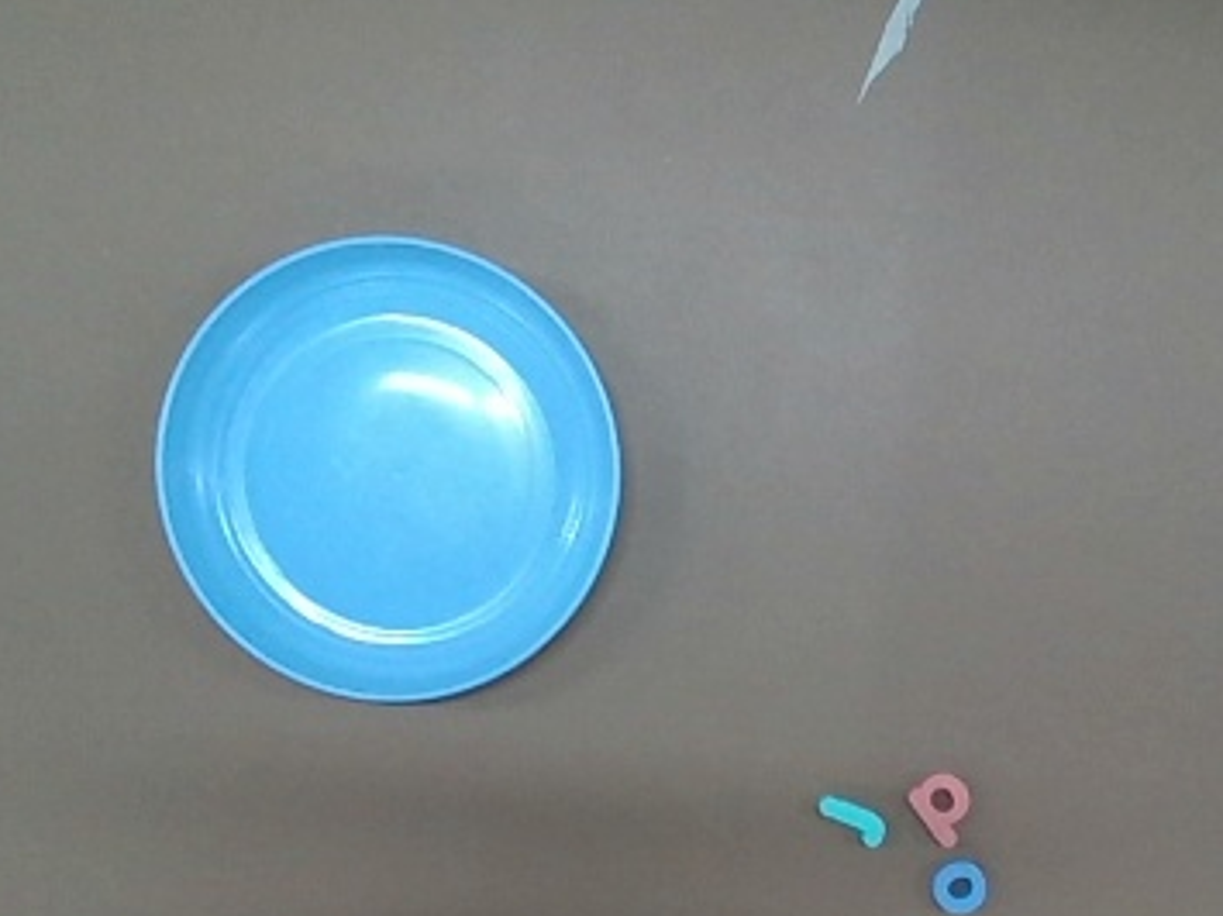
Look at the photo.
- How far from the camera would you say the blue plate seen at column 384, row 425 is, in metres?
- Depth: 0.59 metres.
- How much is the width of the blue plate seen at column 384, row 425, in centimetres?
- About 20 centimetres, judging by the image.
